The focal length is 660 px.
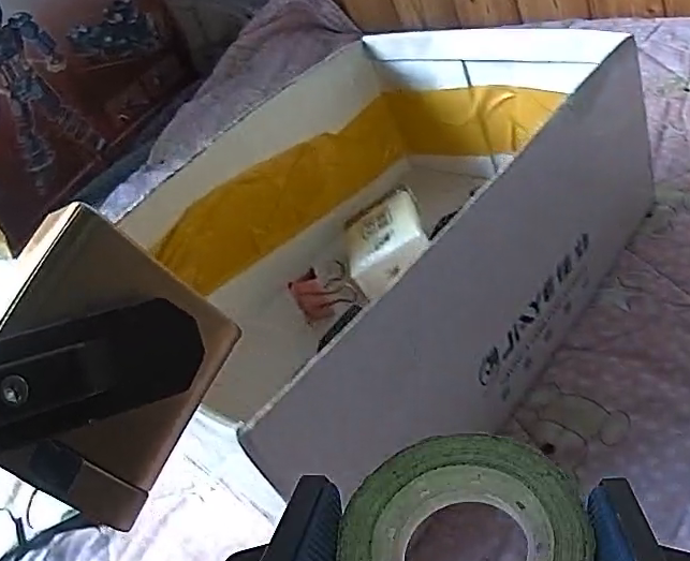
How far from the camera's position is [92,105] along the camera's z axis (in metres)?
0.905

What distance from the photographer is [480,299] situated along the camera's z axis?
26.7 centimetres

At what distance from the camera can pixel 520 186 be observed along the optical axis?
0.895 feet

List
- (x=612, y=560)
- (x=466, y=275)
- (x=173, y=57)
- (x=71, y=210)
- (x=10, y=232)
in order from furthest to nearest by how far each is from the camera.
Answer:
1. (x=173, y=57)
2. (x=10, y=232)
3. (x=466, y=275)
4. (x=71, y=210)
5. (x=612, y=560)

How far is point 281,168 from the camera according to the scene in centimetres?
45.9

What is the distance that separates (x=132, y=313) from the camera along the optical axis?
0.118 meters

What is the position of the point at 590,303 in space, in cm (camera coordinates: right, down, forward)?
(13.7, 1.2, 35.2)

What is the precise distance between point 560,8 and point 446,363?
60.1 cm

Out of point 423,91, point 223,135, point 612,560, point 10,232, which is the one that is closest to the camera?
point 612,560

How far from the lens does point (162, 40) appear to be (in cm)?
99.0

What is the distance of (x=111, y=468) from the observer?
0.393 ft

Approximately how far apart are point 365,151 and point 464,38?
0.128 m

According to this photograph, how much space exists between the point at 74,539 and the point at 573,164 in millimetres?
361

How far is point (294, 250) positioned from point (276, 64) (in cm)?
47.7

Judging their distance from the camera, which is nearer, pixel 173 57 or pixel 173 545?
pixel 173 545

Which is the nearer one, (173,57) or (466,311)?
(466,311)

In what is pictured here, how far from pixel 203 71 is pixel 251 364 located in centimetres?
74.5

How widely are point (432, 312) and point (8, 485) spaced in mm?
379

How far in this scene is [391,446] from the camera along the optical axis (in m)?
0.244

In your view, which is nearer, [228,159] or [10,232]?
[228,159]

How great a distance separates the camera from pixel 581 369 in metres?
0.320

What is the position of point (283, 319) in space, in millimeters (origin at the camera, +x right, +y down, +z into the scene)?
(-42, 26, 451)

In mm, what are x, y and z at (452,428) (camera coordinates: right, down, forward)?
(45, 63, 274)
